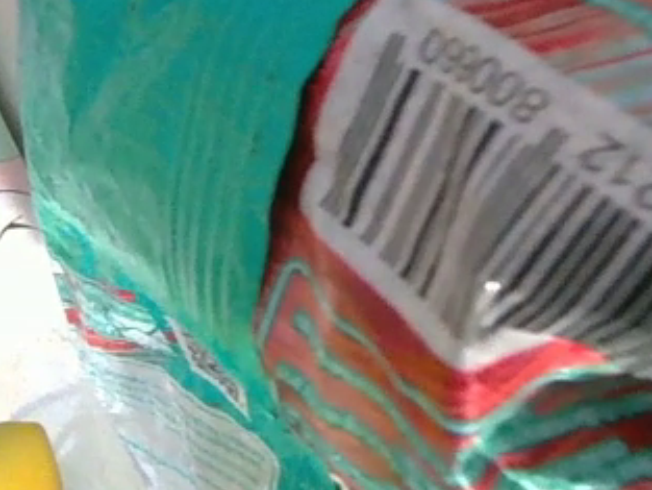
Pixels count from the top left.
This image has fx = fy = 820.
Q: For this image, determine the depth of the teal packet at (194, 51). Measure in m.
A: Around 0.068 m.
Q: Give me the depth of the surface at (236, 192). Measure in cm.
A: It's roughly 6.4 cm from the lens.
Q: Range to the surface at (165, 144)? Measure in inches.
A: Roughly 2.8 in from the viewpoint.
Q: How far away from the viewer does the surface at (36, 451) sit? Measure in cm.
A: It's roughly 9.8 cm from the lens.
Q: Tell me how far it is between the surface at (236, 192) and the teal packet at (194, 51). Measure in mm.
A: Best guess: 13 mm.
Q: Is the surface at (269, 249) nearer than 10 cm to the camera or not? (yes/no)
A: yes
